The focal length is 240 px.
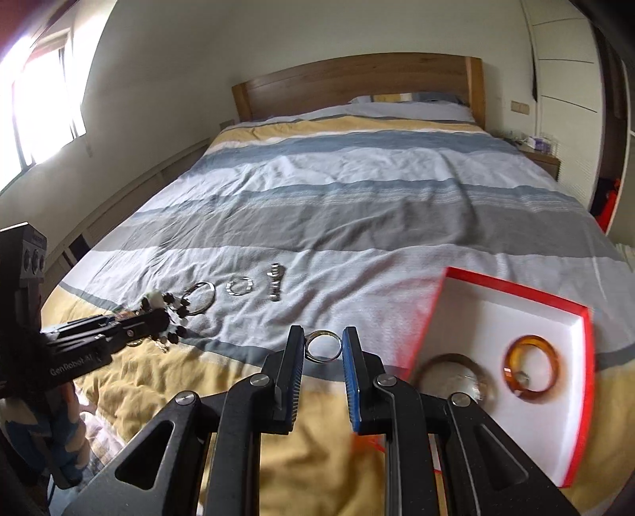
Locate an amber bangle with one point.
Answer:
[532, 369]

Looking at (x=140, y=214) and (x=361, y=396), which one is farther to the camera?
(x=140, y=214)

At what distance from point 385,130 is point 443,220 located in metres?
0.85

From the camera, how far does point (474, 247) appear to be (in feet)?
1.00

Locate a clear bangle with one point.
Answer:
[457, 377]

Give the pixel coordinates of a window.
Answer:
[44,103]

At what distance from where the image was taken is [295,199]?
54.1 centimetres

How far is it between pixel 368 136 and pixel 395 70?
0.82m

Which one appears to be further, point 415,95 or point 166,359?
point 415,95

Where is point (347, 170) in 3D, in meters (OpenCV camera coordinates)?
(0.069, -0.276, 0.634)

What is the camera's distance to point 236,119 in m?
1.70

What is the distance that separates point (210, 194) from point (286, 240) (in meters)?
0.47

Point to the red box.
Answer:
(584, 397)

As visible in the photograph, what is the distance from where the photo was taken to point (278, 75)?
135.4 centimetres

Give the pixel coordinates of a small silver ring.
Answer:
(324, 347)

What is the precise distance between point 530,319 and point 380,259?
21.8cm

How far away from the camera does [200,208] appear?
633 mm

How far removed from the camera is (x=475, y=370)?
0.631 feet

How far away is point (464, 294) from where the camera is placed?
0.26m

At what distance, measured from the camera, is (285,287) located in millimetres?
340

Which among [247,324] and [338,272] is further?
[338,272]

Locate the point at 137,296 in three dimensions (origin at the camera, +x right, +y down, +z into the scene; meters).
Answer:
(-0.366, 0.050, 0.379)
